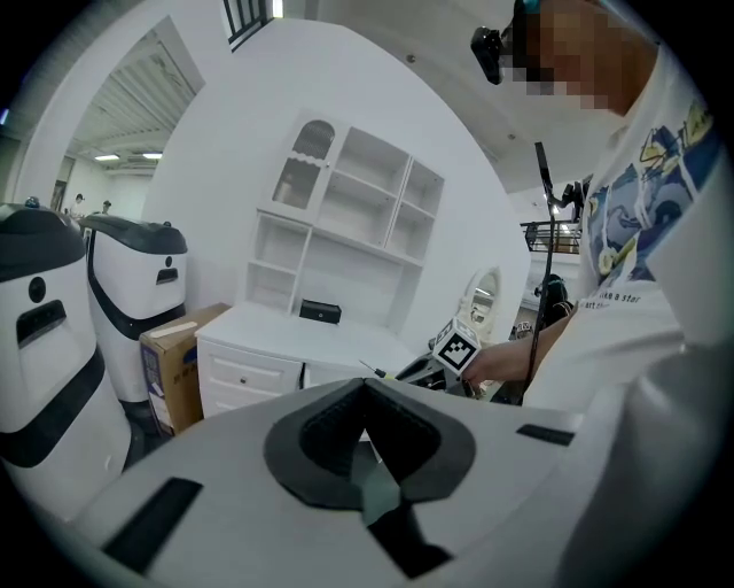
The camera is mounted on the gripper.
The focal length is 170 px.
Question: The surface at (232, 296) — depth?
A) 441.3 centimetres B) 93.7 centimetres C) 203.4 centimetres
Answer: B

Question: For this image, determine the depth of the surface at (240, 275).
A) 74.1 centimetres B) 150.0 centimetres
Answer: A

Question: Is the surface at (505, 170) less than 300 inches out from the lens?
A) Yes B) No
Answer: A

